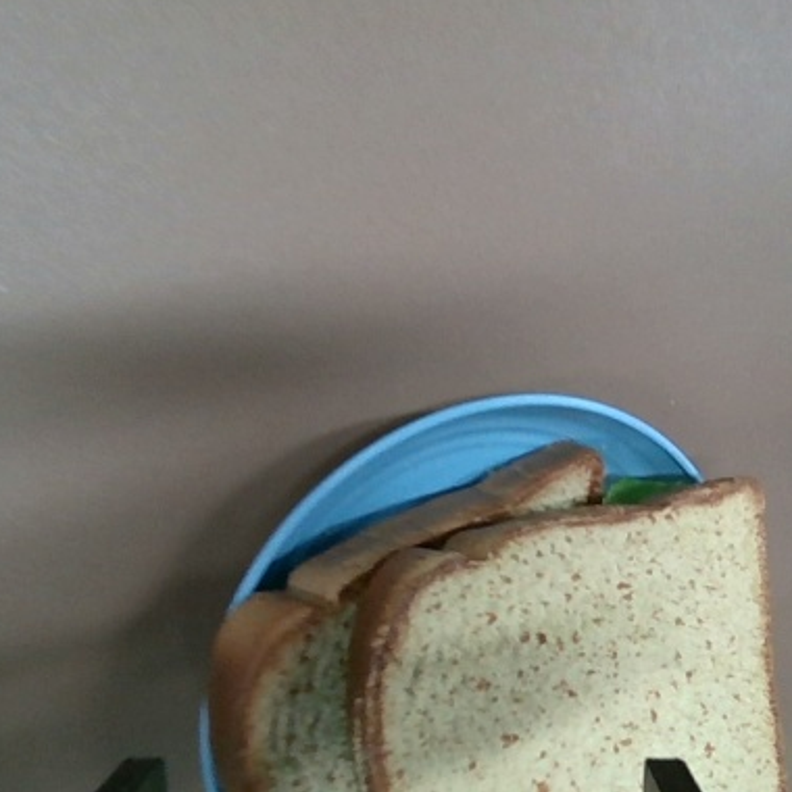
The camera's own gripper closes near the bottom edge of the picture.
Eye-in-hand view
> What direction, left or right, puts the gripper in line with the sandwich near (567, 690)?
Easy: right.
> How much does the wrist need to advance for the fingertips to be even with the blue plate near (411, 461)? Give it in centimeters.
9.1 cm from the fingertips.
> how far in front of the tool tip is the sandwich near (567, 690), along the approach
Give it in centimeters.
The sandwich near (567, 690) is 6.7 cm ahead.
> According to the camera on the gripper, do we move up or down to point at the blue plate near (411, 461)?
The gripper should go up.
